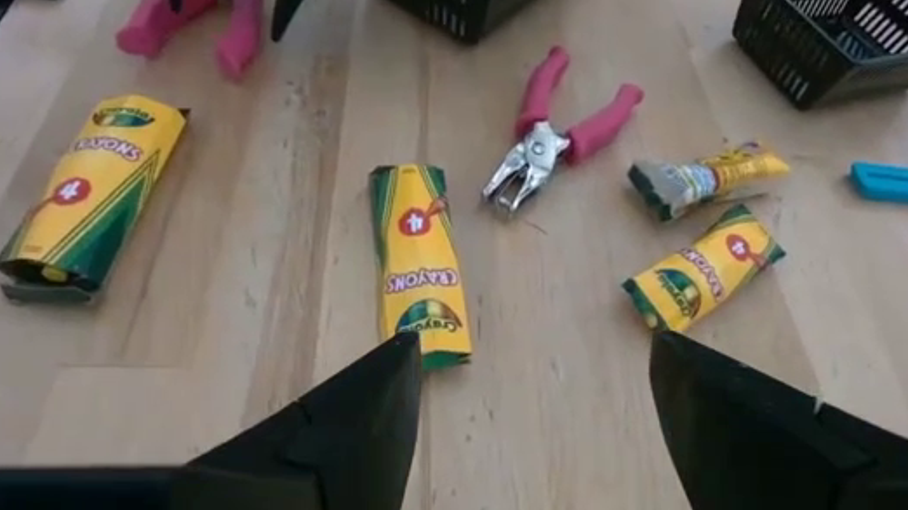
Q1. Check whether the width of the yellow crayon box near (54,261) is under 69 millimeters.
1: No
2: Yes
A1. 2

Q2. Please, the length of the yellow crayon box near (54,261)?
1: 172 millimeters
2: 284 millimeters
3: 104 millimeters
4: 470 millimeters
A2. 3

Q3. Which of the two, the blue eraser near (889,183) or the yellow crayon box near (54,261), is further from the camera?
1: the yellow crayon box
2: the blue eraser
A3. 2

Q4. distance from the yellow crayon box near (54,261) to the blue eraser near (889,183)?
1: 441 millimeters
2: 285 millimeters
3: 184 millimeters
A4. 1

